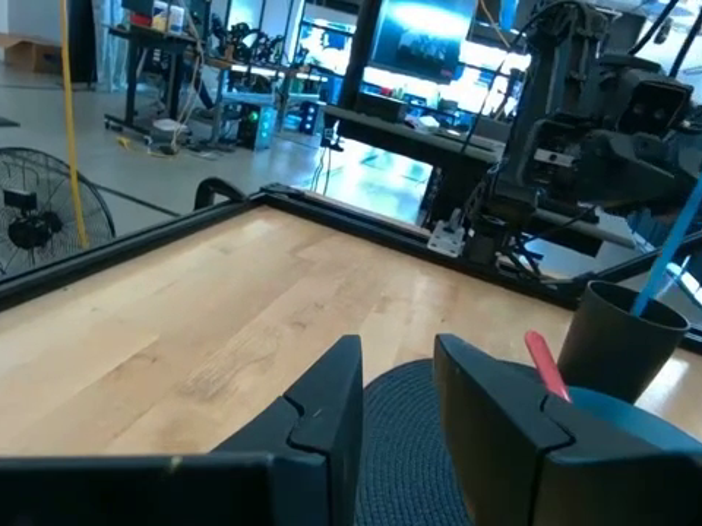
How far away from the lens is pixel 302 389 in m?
0.077

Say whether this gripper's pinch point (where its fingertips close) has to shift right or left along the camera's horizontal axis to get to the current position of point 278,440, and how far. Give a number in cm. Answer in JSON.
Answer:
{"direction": "left", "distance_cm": 1.9}

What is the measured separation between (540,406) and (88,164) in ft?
12.876

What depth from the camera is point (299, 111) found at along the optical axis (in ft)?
16.364

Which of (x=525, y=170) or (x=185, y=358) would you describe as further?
(x=525, y=170)

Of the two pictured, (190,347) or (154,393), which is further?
(190,347)

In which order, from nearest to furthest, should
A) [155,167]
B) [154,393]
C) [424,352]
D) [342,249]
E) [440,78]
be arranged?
[154,393]
[424,352]
[342,249]
[440,78]
[155,167]

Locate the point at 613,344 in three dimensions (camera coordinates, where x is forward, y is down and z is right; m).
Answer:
(0.358, 0.062, 0.200)

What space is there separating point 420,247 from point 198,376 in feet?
1.549

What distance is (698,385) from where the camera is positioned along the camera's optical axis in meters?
0.590

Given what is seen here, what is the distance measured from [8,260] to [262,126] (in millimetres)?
3382

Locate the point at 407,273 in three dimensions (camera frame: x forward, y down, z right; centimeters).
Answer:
(69.6, 1.6, 8.2)

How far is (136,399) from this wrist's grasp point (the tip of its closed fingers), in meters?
0.294

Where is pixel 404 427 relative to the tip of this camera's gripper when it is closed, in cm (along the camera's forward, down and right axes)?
(26.7, 11.1, 3.3)

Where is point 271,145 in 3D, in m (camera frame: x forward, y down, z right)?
(5.172, -1.282, -0.868)

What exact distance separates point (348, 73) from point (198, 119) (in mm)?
3909

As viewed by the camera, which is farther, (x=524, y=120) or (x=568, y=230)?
(x=568, y=230)

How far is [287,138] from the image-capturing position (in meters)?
5.255

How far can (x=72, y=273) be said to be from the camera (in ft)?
1.518

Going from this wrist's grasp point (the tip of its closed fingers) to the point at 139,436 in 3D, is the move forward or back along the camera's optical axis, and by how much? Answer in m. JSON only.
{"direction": "forward", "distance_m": 0.201}

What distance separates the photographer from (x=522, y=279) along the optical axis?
74.7 cm

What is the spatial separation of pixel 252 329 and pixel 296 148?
197.55 inches

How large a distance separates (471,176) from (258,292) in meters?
0.754

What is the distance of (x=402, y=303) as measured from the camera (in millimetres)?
599

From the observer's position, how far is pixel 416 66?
1349mm

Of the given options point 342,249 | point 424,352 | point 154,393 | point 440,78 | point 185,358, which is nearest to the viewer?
point 154,393

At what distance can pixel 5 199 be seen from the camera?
1656 mm
